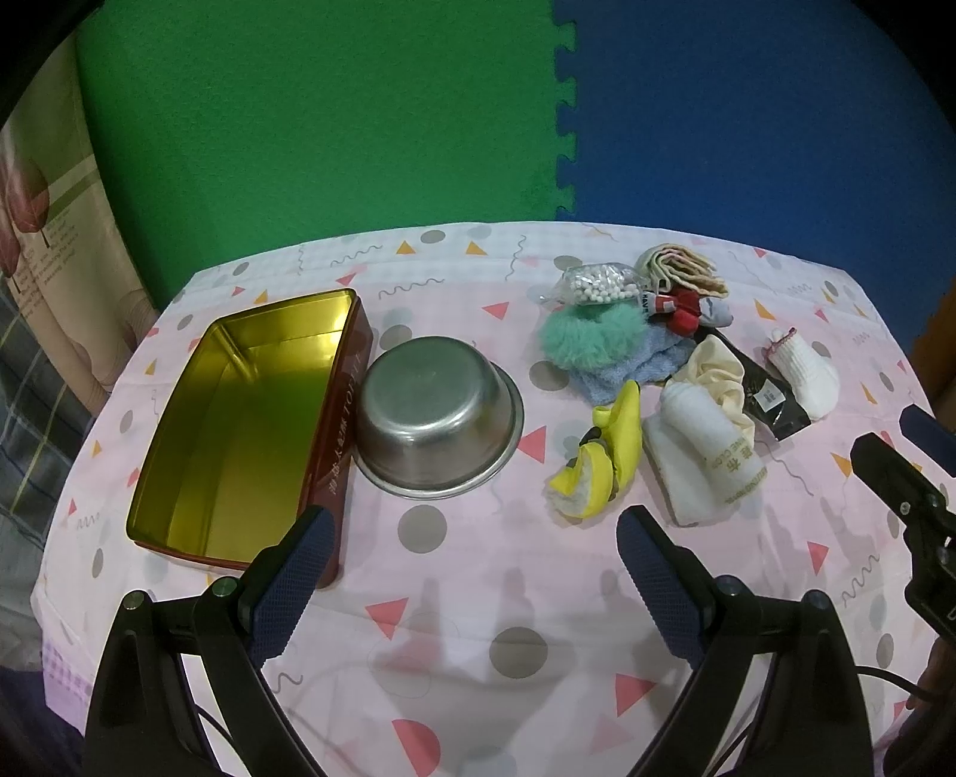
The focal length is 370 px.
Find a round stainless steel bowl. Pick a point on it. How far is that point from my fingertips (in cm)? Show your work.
Where the fingertips would meet: pixel (475, 502), depth ≈ 13.1 cm
Round stainless steel bowl: pixel (440, 419), depth ≈ 22.0 cm
Forward = object depth - fingertip depth = 22.0 - 13.1 = 8.9 cm
Right of the fingertips ≈ -2.1 cm
Down from the fingertips ≈ -2.7 cm
Distance = sqrt(forward^2 + right^2 + down^2) = sqrt(8.9^2 + (-2.1)^2 + (-2.7)^2) = 9.5 cm
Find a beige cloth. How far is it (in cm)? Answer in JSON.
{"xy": [711, 365], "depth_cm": 22.5}
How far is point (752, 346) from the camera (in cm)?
28.6
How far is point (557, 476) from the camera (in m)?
0.21
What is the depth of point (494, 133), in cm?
35.2
